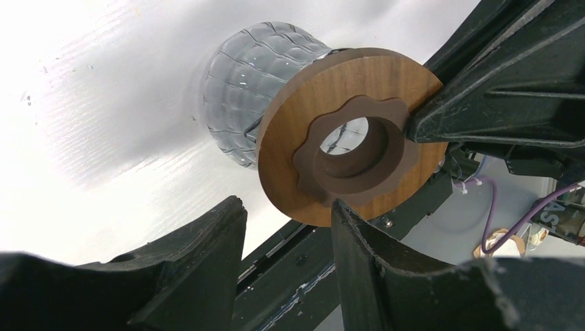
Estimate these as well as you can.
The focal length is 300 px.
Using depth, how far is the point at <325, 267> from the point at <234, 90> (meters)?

Close to 0.240 m.

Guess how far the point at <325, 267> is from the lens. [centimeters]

Its depth is about 35.0 cm.

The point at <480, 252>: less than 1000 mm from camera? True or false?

true

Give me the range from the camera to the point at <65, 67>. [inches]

It's about 6.6 in away.

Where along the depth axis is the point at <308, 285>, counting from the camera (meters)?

Estimated at 0.342 m.

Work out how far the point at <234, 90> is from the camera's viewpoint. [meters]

Close to 0.194 m.

